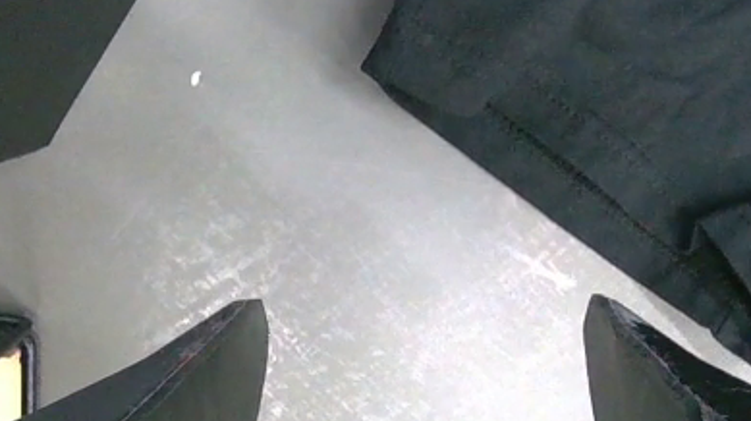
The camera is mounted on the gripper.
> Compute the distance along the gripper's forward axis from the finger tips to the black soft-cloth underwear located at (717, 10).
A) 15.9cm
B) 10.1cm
B)
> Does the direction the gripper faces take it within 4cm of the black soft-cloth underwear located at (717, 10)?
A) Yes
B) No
B)
